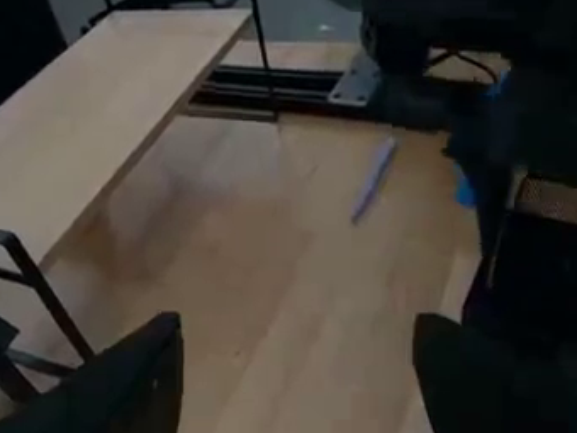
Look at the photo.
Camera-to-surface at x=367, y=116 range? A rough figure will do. 672 mm
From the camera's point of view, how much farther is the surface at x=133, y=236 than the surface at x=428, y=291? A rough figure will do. 103 mm
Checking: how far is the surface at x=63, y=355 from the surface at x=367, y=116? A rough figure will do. 431 mm
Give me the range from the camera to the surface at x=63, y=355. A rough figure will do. 478 mm
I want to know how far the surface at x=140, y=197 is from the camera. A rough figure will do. 633 mm
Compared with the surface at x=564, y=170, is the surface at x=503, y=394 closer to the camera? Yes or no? Yes
